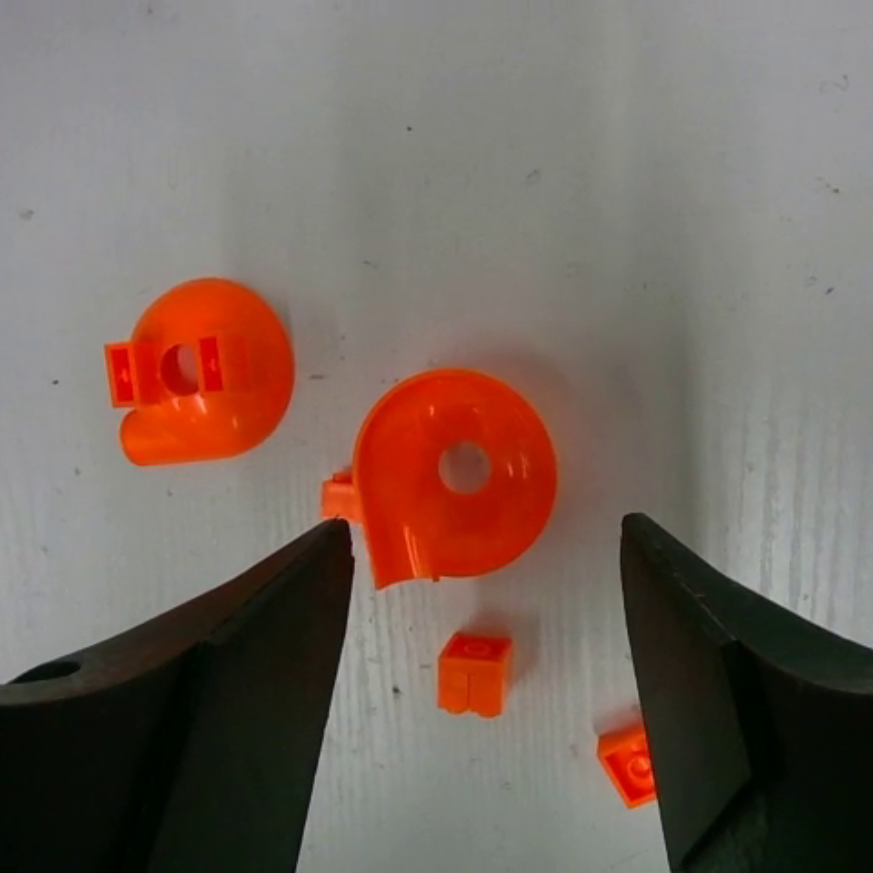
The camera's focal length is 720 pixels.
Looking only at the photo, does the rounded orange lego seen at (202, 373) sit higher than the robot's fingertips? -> yes
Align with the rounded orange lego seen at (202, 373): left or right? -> left
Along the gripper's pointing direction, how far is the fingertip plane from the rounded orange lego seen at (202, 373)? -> ~4.2 centimeters
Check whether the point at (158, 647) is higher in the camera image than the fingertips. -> no
